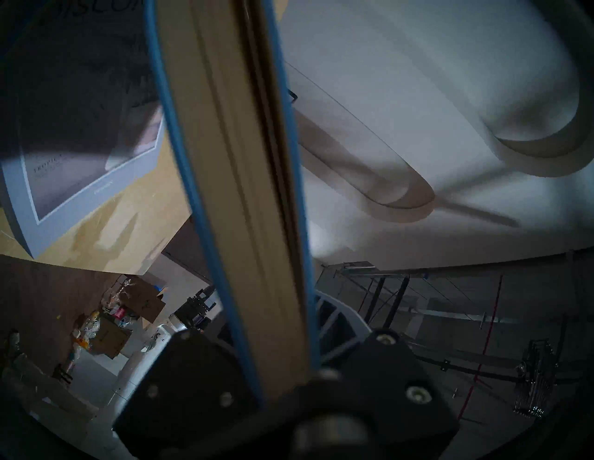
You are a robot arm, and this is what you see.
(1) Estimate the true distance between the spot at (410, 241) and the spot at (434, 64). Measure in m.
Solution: 1.72 m
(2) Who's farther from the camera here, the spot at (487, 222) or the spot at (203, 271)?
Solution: the spot at (203, 271)
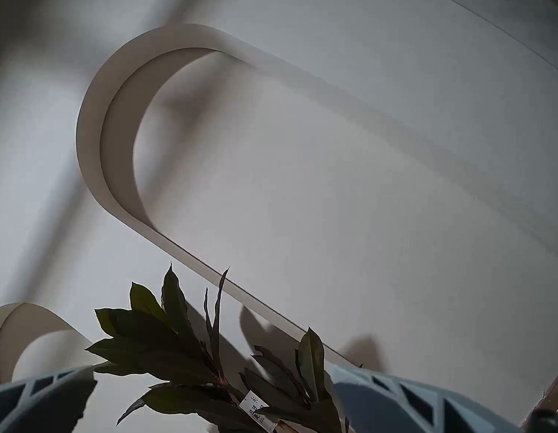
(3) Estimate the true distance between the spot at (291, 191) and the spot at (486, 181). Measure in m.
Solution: 0.68 m
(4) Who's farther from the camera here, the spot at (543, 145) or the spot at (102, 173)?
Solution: the spot at (102, 173)
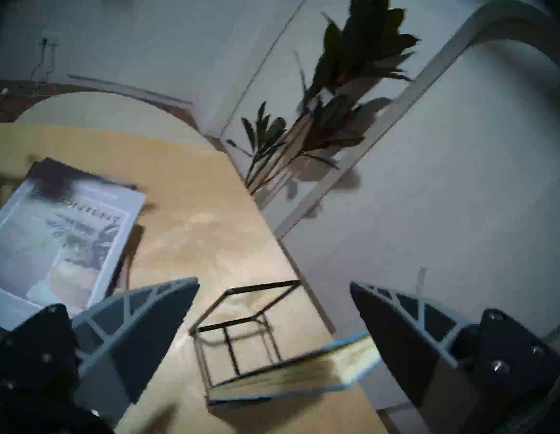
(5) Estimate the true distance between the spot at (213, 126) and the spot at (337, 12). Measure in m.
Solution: 1.43 m
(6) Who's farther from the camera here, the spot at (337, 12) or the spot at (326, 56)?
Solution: the spot at (337, 12)
